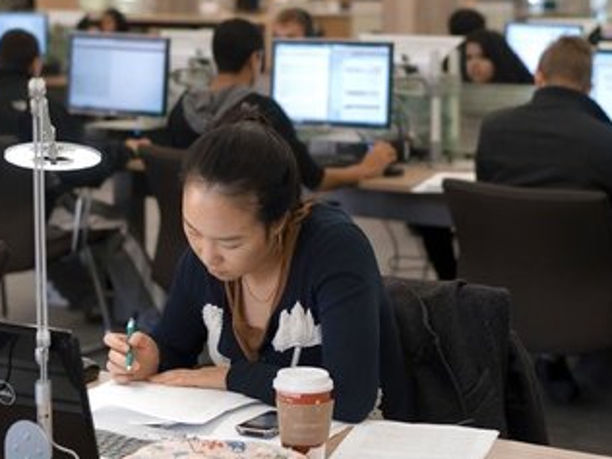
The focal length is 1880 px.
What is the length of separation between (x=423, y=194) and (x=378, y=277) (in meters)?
2.87

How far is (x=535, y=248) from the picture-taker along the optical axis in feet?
14.8

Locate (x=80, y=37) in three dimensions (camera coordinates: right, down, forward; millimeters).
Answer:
(-878, -746, 7299)

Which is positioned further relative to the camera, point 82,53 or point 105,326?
point 82,53

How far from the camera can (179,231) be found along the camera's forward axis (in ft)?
17.5

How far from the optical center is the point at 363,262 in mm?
2726

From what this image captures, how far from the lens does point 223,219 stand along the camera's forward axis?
103 inches

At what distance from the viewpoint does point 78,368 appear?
7.25 feet

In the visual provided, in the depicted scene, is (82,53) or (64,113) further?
(82,53)

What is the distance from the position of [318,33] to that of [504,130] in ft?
18.7

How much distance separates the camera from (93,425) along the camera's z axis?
2.38 m

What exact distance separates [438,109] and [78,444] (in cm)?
413

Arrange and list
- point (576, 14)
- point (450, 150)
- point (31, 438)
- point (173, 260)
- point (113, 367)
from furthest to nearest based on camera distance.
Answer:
point (576, 14) > point (450, 150) > point (173, 260) > point (113, 367) > point (31, 438)

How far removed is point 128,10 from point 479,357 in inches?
502

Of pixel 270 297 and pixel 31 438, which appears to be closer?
pixel 31 438

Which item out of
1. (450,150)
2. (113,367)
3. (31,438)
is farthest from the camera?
(450,150)

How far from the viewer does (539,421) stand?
2.85 metres

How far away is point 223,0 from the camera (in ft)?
54.6

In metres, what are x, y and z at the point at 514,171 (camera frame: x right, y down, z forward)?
(0.55, -0.15, 4.99)

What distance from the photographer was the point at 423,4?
9642 millimetres

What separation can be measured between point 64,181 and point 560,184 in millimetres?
1815

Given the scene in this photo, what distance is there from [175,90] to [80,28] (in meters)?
3.94

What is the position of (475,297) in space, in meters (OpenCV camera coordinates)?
(0.25, 0.10, 2.81)
